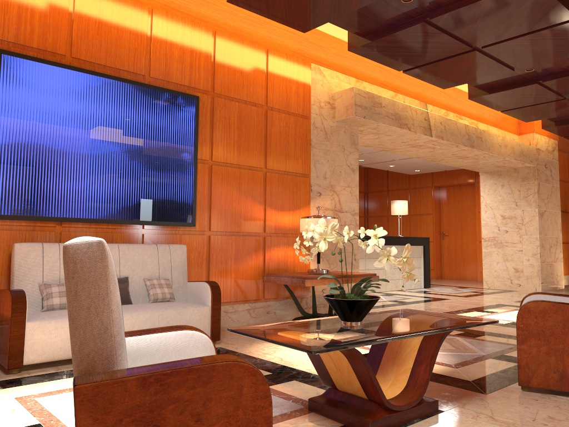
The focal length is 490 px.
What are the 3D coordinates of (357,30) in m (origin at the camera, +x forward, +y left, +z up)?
(5.59, -0.83, 1.86)

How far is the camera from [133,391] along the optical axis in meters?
1.35

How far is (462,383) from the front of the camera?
3.41 m

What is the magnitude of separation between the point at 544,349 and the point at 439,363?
99 centimetres

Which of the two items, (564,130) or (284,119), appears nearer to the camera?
(284,119)

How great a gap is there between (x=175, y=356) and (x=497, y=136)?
9.20 m

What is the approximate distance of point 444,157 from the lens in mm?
9904

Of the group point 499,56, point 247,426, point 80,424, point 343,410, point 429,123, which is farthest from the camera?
point 429,123

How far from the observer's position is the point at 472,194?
1375cm

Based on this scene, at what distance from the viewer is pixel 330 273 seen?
6.03m

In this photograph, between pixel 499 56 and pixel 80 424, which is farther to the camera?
pixel 499 56

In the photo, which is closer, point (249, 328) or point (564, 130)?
point (249, 328)

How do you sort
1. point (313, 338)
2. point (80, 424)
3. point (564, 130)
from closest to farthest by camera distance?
point (80, 424)
point (313, 338)
point (564, 130)

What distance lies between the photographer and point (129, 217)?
4.86 m

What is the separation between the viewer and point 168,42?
5352 millimetres

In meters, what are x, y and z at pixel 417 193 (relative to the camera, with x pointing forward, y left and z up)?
(14.69, -3.95, 0.00)

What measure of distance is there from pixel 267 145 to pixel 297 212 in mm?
962

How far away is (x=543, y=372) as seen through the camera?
318cm

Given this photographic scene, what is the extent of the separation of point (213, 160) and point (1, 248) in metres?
2.32

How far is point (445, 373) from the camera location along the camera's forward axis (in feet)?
12.1

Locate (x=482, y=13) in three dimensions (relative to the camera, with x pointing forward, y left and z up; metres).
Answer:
(4.95, -1.98, 1.81)

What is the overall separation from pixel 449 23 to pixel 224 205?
315 centimetres

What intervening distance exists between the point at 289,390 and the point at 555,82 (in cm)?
609
